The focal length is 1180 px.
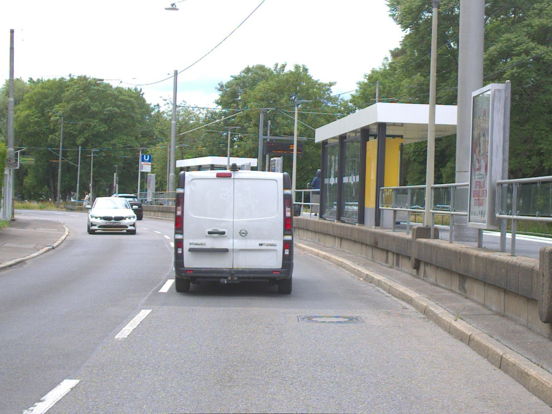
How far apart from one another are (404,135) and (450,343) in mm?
16453

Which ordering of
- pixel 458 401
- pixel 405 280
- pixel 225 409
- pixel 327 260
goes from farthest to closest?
pixel 327 260
pixel 405 280
pixel 458 401
pixel 225 409

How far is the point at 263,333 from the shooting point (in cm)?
1319

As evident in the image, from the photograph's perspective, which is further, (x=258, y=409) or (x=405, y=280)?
(x=405, y=280)

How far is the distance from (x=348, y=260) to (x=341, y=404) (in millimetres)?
18074

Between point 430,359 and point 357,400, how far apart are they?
250 cm

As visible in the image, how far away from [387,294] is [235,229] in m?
2.99

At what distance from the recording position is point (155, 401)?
870cm

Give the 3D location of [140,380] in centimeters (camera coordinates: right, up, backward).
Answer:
(-111, -142, -973)

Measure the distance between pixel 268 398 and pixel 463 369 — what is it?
250 centimetres

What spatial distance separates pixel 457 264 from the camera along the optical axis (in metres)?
17.0

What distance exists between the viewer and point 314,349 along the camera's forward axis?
468 inches

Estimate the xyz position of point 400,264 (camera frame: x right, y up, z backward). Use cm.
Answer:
(246, -114, -2350)

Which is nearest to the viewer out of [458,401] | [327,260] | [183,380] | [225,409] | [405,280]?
[225,409]

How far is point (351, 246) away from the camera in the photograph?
31.0 m

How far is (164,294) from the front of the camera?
708 inches

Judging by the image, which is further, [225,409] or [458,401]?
[458,401]

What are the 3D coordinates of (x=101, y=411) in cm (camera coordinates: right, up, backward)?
(-122, -142, -825)

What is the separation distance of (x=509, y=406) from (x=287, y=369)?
2.34 metres

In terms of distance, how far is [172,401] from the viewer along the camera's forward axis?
28.8 feet

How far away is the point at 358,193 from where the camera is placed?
102 feet

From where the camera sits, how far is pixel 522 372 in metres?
9.99

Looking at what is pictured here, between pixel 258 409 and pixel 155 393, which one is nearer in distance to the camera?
pixel 258 409
